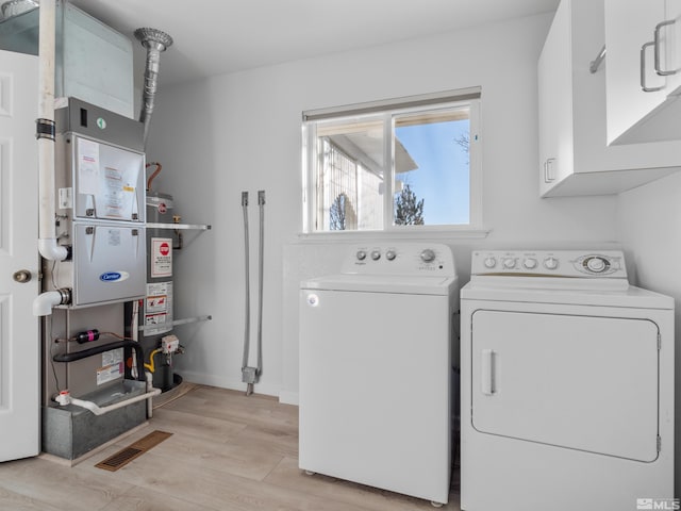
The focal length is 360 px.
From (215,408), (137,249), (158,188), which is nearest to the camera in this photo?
(137,249)

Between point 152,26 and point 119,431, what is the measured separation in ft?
7.73

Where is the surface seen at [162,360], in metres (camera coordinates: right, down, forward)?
(-1.28, 0.75, 2.60)

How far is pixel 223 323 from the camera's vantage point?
2.80 m

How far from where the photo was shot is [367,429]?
1.56 meters

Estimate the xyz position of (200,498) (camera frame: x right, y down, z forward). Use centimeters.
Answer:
(-59, 102, 152)

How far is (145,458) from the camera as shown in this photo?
1.81 meters

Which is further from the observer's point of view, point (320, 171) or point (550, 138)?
point (320, 171)

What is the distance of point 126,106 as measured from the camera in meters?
2.16

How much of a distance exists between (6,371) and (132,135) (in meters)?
1.33

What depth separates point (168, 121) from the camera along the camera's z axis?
9.79 feet

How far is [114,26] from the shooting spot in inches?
85.5

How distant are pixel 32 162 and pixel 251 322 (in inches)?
62.3

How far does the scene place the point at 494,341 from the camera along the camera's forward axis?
1.40 meters

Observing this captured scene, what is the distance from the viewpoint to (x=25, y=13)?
193 cm

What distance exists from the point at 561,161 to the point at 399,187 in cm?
106

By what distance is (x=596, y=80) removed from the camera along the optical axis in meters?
1.32

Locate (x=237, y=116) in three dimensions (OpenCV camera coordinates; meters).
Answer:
(-0.78, -1.06, 2.75)

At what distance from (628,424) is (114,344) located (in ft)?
7.71

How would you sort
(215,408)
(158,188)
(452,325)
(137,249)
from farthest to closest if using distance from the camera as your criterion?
(158,188) > (215,408) > (137,249) > (452,325)

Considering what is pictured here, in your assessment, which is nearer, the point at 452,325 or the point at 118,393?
the point at 452,325

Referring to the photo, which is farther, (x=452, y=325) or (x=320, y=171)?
(x=320, y=171)

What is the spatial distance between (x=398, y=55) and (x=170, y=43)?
4.83ft
